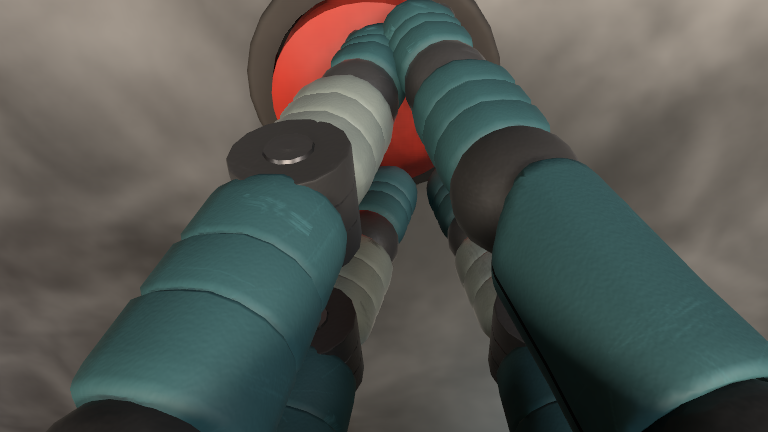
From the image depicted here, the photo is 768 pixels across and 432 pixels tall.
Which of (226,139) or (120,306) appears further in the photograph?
(120,306)

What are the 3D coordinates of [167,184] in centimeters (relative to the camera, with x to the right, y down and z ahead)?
(-6.9, -1.0, 17.3)

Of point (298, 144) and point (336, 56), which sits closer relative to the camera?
point (298, 144)

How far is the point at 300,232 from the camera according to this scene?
0.066m

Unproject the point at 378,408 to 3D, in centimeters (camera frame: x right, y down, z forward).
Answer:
(-0.3, 9.0, 25.6)

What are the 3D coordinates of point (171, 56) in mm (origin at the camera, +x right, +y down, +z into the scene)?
(-57, -43, 145)

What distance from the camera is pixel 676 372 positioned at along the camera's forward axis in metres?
0.046

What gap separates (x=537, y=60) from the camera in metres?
0.143

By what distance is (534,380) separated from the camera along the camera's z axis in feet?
0.292

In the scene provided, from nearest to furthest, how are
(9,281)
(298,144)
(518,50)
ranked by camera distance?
1. (298,144)
2. (518,50)
3. (9,281)

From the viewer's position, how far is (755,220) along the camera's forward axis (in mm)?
175

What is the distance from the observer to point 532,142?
0.074 m

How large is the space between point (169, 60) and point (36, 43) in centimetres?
3.5

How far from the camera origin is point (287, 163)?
74 millimetres

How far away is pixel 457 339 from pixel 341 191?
0.519 feet

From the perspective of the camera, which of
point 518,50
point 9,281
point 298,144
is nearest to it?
point 298,144

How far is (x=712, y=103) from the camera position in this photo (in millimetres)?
149

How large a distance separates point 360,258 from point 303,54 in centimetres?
5.2

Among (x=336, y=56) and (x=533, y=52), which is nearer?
(x=336, y=56)

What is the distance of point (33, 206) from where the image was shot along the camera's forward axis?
0.181 m

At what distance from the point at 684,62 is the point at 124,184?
0.548ft

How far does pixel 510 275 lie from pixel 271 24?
9.9 centimetres

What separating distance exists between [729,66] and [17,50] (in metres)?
0.188
